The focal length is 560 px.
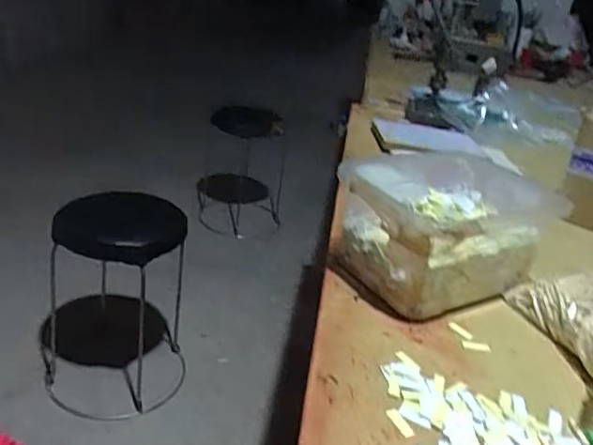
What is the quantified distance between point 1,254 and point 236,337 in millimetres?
697

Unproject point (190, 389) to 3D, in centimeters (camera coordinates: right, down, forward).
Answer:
(-26.2, 41.0, 137.4)

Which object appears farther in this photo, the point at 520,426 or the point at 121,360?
the point at 121,360

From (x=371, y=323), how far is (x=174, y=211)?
2.538 ft

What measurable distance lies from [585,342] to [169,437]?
0.987 metres

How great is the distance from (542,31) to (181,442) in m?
2.325

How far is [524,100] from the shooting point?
1.318 meters

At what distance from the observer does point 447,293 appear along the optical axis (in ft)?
1.945

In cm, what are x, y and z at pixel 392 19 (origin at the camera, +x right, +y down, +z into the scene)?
(47.3, -99.9, 274.1)

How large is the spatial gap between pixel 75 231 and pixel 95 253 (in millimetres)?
81

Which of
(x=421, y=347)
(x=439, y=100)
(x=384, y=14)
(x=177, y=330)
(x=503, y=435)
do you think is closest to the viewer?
(x=503, y=435)

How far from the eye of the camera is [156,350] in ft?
4.898

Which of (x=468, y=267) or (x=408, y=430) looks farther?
(x=468, y=267)

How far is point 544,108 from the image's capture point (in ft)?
4.439

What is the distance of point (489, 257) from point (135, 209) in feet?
2.691

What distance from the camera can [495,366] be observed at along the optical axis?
0.542 meters

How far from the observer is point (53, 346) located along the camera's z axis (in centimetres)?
144.0

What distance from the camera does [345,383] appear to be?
48.7 cm

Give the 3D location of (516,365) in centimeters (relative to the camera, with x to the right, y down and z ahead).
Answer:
(21.5, 14.0, 54.5)

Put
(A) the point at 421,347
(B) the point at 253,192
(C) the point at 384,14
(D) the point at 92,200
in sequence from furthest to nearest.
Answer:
(C) the point at 384,14 → (B) the point at 253,192 → (D) the point at 92,200 → (A) the point at 421,347

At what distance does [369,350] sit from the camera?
0.535 m

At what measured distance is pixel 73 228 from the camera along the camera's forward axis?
118.4 centimetres
